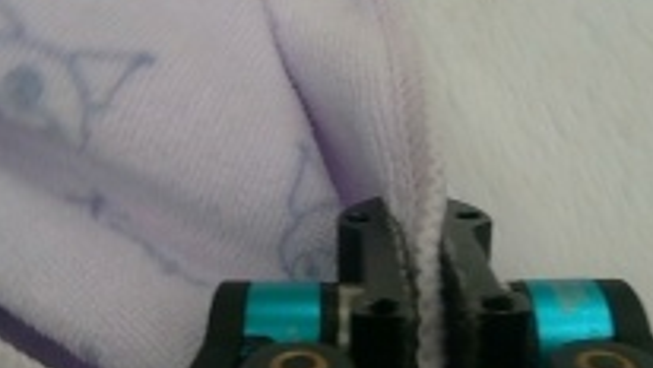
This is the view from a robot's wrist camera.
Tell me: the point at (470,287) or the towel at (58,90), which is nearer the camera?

The point at (470,287).

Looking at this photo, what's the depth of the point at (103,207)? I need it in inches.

4.5in.

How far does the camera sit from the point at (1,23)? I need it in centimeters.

11.7cm.

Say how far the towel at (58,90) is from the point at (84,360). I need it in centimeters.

4.3cm.

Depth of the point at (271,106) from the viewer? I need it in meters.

0.118m.

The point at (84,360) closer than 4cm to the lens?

No.

